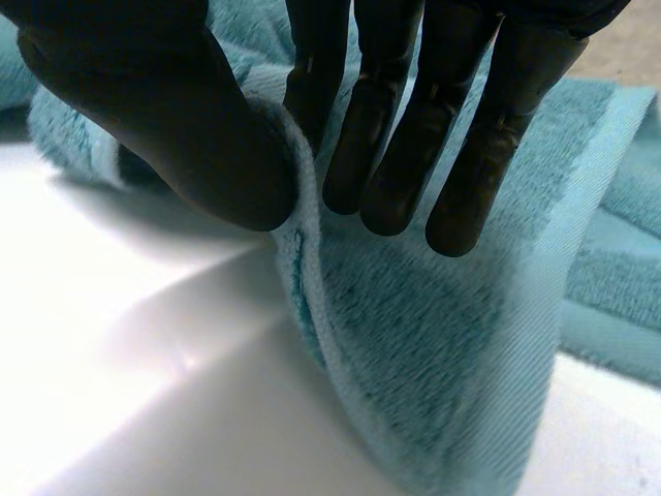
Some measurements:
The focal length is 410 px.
Point <636, 58> is at a depth of 49.7 cm.
The depth of point <602, 42> is 51.0 cm.
Relative to the camera, point <609, 36> sits at a depth of 50.5 cm.
Point <598, 47> appears at a camera distance of 51.4 cm.
